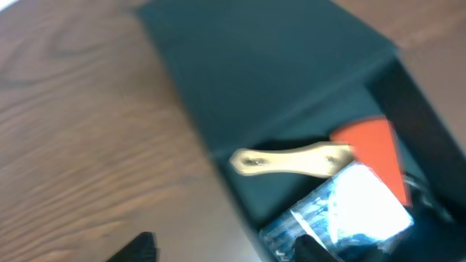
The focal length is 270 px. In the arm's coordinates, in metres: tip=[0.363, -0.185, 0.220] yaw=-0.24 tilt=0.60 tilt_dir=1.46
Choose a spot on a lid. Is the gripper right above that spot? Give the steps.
Lid: pixel (259, 55)
Spot straight below the gripper: (242, 206)
Gap right in the image ≈ 0.019 m
Gap up in the image ≈ 0.160 m
Image right, in the arm's axes = (cos(yaw), sin(yaw)) = (cos(-0.24), sin(-0.24)) = (0.971, -0.238)
Image up, in the arm's axes = (-sin(yaw), cos(yaw)) = (0.238, 0.971)
Move = gap right · image right + gap up · image up = 0.019 · (0.971, -0.238) + 0.160 · (0.238, 0.971) = (0.057, 0.151) m
Goal = tip + move = (0.363, -0.185) + (0.057, 0.151) = (0.420, -0.034) m
Distance to move = √(0.057² + 0.151²) = 0.161 m
Lined up (within 0.02 m)? 0.161 ≥ 0.02, so no
